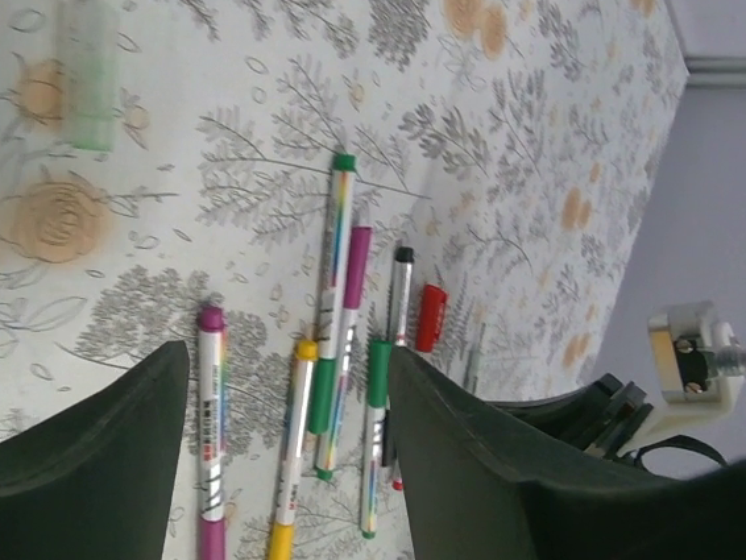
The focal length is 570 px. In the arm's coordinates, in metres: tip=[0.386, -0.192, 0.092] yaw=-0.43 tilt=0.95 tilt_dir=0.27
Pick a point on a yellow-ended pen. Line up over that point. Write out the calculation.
Yellow-ended pen: pixel (306, 349)
Where the gripper would land: (124, 285)
Error right in the image: about 0.088 m
Error up in the image: about -0.052 m
Image right, in the arm's axes = (cos(yaw), sin(yaw)) = (cos(-0.43), sin(-0.43)) = (0.909, -0.417)
Image up, in the arm's axes = (-sin(yaw), cos(yaw)) = (0.417, 0.909)
Move = error right * image right + error up * image up = 0.088 * (0.909, -0.417) + (-0.052) * (0.417, 0.909) = (0.058, -0.084) m
Goal = tip + move = (0.386, -0.192) + (0.058, -0.084) = (0.444, -0.276) m
Length of the move = sqrt(0.058^2 + (-0.084)^2) = 0.102 m
Lined up before moving (within 0.02 m)? 0.102 >= 0.02, so no
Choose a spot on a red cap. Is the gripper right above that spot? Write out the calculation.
Red cap: pixel (434, 297)
Where the gripper would land: (124, 285)
Error right in the image: about 0.204 m
Error up in the image: about -0.055 m
Image right, in the arm's axes = (cos(yaw), sin(yaw)) = (cos(-0.43), sin(-0.43)) = (0.909, -0.417)
Image up, in the arm's axes = (-sin(yaw), cos(yaw)) = (0.417, 0.909)
Move = error right * image right + error up * image up = 0.204 * (0.909, -0.417) + (-0.055) * (0.417, 0.909) = (0.163, -0.135) m
Goal = tip + move = (0.386, -0.192) + (0.163, -0.135) = (0.549, -0.327) m
Length of the move = sqrt(0.163^2 + (-0.135)^2) = 0.212 m
Lined up (within 0.02 m)? 0.212 >= 0.02, so no
